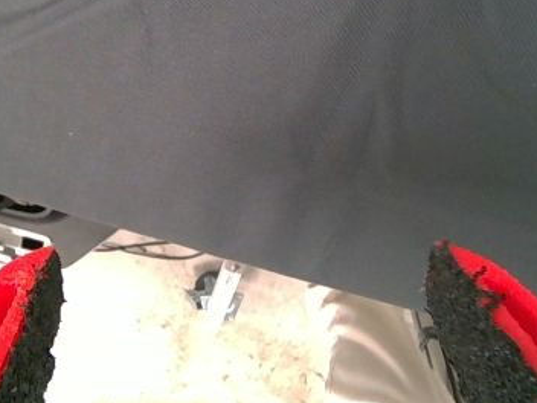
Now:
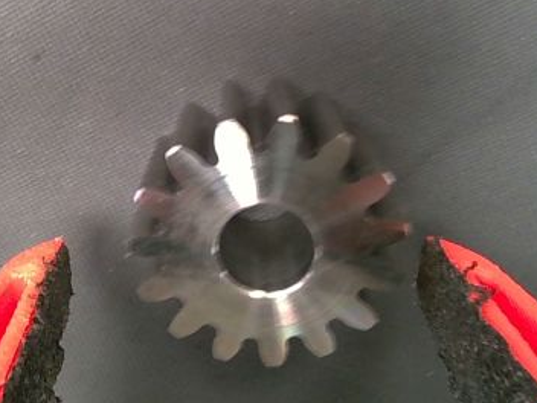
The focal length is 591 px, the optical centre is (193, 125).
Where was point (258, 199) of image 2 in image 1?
out of view
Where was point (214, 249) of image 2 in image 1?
out of view
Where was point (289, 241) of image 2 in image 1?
out of view
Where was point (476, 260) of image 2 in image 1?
on the gripper
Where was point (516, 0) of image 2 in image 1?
out of view
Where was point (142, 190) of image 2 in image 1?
out of view
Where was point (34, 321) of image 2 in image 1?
on the gripper
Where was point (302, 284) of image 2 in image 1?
out of view
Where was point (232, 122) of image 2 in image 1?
out of view
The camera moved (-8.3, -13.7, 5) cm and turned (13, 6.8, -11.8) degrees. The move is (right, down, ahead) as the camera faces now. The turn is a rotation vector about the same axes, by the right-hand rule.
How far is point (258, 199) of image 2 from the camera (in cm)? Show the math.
Same point in image 1: out of view, so can't triangulate
Depth by eye ≈ 8.5 cm
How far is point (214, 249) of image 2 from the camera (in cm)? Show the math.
Same point in image 1: out of view, so can't triangulate
Depth by eye ≈ 8.9 cm
